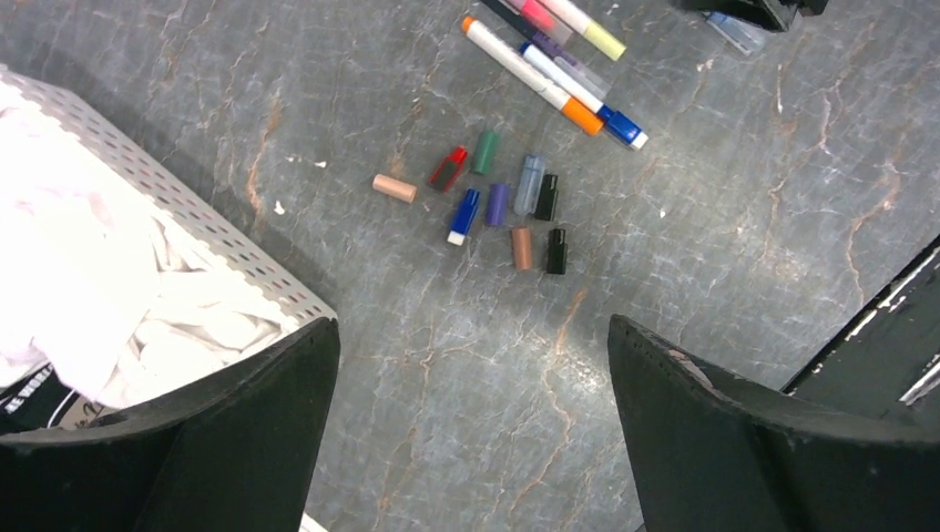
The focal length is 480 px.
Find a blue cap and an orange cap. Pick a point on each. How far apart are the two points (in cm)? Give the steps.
Blue cap: pixel (621, 128), depth ≈ 33.6 cm
Orange cap: pixel (575, 111), depth ≈ 33.9 cm
Offset across the image ≈ 3.4 cm
Depth offset = 33.9 − 33.6 = 0.3 cm
Total distance = √(offset across the image² + depth offset²) = √(3.4² + 0.3²) = 3.4 cm
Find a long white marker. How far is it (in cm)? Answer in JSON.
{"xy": [478, 32], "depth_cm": 33.6}
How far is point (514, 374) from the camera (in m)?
0.372
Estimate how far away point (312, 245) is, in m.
0.367
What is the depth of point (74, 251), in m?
0.280
